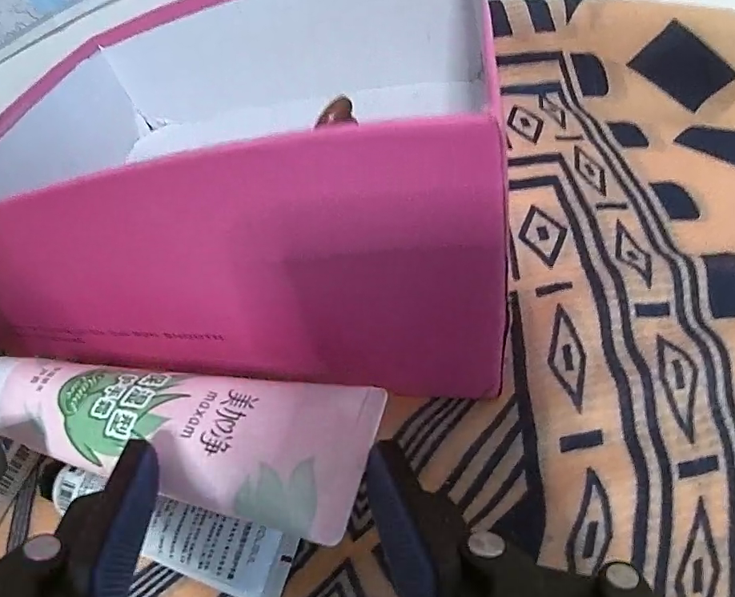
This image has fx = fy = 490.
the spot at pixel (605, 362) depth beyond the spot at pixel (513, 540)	3.3 cm
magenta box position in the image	(238, 258)
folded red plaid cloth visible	nope
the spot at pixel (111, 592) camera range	6.4 cm
